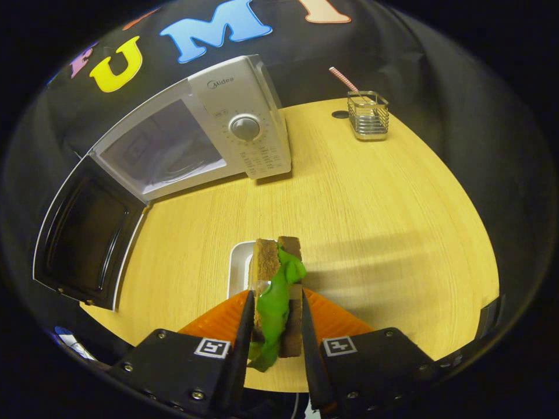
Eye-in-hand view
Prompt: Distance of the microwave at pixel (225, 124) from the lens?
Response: About 0.241 m.

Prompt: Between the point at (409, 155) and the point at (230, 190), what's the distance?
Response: About 0.391 m.

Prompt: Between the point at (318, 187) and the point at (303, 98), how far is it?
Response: About 0.496 m.

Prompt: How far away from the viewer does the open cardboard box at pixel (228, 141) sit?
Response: No open cardboard box visible.

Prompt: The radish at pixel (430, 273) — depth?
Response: Not found.

